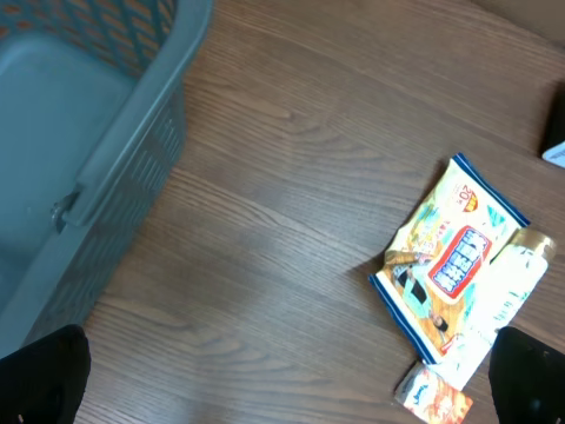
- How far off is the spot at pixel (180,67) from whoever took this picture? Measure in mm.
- ~195 mm.
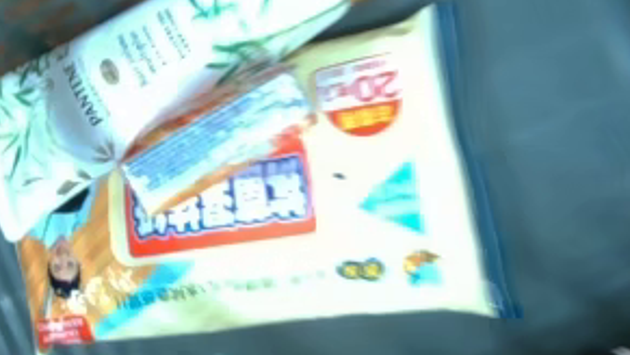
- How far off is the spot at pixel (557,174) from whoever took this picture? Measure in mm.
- ~349 mm.
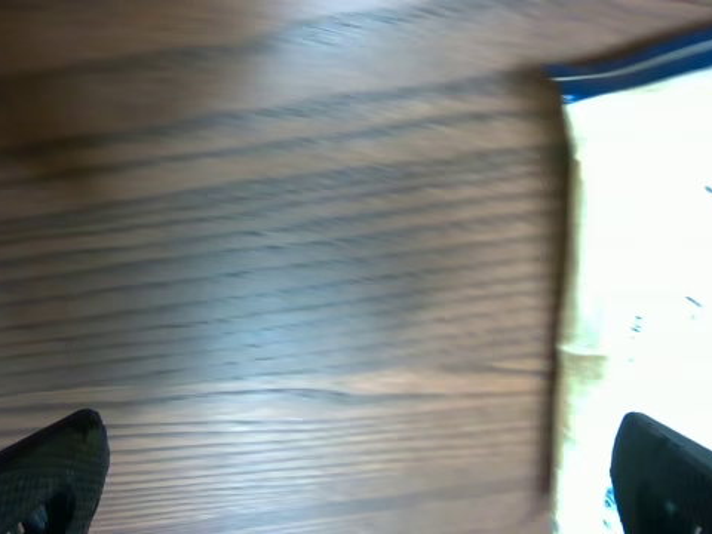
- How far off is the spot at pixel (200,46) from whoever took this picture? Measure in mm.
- ~108 mm.
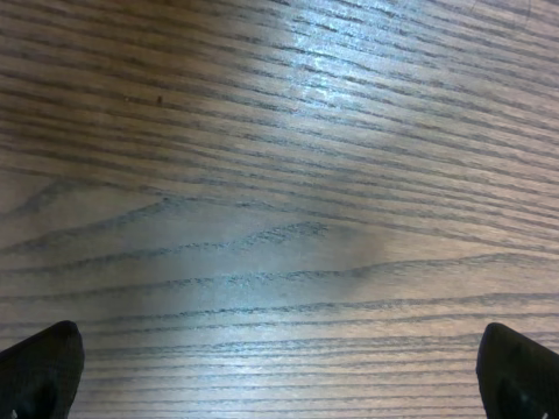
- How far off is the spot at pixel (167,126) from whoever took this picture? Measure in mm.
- ~114 mm.
